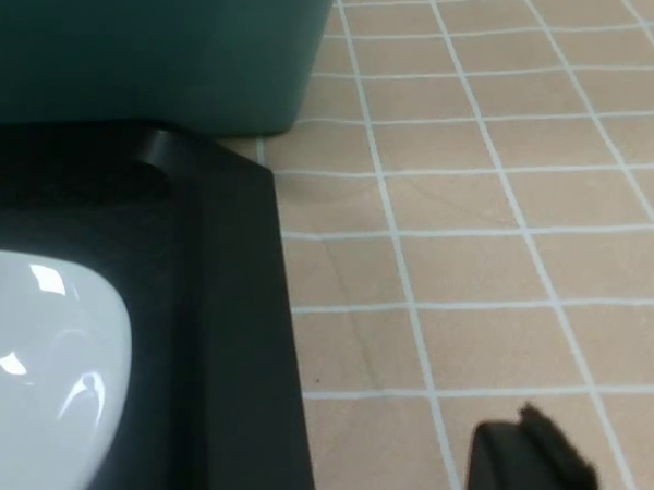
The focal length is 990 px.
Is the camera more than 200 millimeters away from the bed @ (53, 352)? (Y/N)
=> I don't see the bed anywhere in the frame.
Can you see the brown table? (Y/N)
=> Y.
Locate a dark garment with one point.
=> I can't see the dark garment here.
